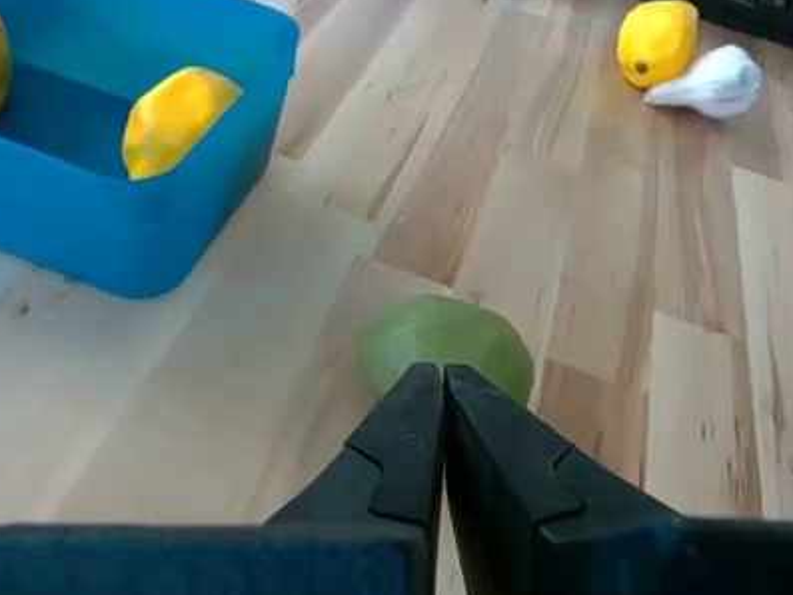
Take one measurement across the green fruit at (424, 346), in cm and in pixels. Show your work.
Actual size: about 5.6 cm
Endpoints: (360, 343), (527, 352)
Apparent size = sqrt((527 - 360)^2 + (352 - 343)^2) = 167 px
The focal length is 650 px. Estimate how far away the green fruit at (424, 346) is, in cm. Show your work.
Depth = focal length * actual size / apparent size = 650 * 5.6 / 167 = 21.8 cm
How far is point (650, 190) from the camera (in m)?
0.350
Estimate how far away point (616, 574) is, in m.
0.044
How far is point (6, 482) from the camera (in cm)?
19.4
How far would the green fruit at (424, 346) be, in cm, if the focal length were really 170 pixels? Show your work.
Depth = focal length * actual size / apparent size = 170 * 5.6 / 167 = 5.7 cm
